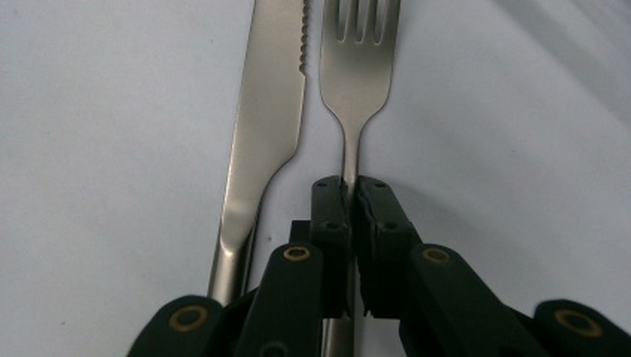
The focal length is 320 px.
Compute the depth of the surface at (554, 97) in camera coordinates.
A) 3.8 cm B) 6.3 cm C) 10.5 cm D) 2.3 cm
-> C
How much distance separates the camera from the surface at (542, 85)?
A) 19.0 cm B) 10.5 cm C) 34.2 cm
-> B
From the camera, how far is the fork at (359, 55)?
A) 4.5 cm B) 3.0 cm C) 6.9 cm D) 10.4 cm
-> D
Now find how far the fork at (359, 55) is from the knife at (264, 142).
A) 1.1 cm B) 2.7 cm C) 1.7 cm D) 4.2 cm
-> D
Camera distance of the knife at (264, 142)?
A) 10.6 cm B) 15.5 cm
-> A
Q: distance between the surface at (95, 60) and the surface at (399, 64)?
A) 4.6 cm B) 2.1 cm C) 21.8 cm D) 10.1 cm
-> D
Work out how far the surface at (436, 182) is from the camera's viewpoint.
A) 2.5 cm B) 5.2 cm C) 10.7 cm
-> C
